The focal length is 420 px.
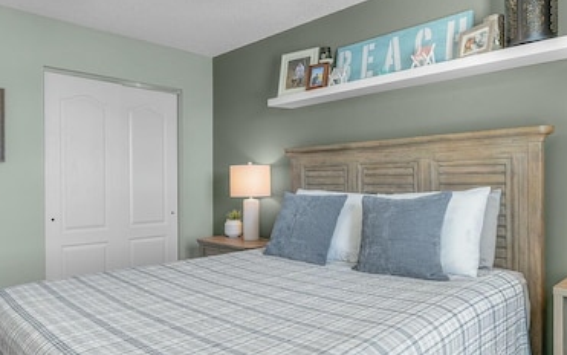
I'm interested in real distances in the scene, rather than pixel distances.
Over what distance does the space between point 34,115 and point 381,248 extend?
9.02ft

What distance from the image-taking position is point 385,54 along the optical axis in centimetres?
294

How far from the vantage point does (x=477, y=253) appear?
212 centimetres

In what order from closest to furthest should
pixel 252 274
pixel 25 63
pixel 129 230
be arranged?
1. pixel 252 274
2. pixel 25 63
3. pixel 129 230

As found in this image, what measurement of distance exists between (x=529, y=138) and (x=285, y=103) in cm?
173

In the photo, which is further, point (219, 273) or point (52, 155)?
point (52, 155)

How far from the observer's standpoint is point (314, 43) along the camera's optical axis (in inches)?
135

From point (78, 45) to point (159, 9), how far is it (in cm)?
81

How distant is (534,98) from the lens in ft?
7.79

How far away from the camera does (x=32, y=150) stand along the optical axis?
3198mm

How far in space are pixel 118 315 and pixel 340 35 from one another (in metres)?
2.55

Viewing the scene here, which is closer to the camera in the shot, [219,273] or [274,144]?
[219,273]

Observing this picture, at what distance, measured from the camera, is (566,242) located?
225 centimetres

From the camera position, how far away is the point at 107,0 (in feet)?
9.73

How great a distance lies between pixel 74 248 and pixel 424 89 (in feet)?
9.68

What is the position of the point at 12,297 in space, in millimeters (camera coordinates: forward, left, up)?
(1719, 1122, -495)

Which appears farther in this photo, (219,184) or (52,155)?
(219,184)

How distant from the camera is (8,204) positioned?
121 inches

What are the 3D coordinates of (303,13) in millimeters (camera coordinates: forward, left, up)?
(3287, -147, 1276)

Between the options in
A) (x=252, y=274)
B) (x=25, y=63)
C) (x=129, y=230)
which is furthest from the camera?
(x=129, y=230)

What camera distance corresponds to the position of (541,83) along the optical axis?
2.35 metres

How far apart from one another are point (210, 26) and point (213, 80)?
911 mm

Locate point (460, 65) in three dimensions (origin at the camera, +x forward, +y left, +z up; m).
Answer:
(2.40, -0.98, 0.63)
